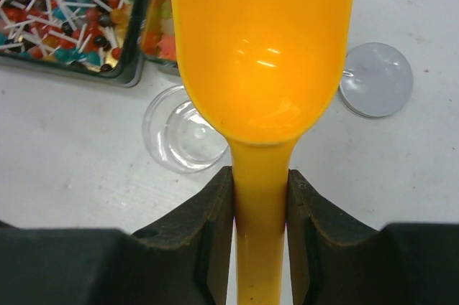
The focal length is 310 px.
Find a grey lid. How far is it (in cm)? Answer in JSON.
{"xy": [376, 84], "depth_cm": 33.9}
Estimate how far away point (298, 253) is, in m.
0.088
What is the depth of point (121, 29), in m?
0.334
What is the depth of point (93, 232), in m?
0.033
